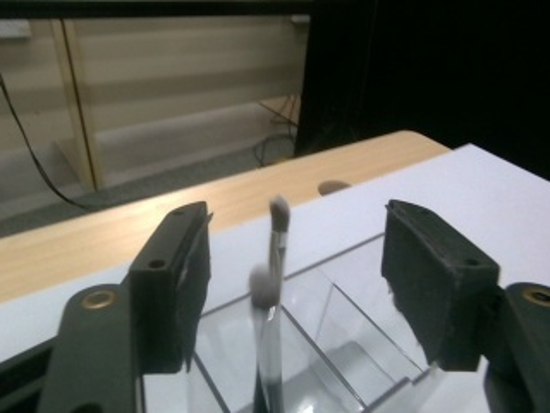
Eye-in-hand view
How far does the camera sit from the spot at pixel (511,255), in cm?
36.0 cm

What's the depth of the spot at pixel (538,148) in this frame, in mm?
925 mm

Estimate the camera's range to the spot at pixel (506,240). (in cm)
37.8 cm

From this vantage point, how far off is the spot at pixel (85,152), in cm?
131.0 cm

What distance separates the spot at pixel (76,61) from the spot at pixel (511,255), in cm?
126.1 cm

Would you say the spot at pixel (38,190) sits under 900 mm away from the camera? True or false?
false

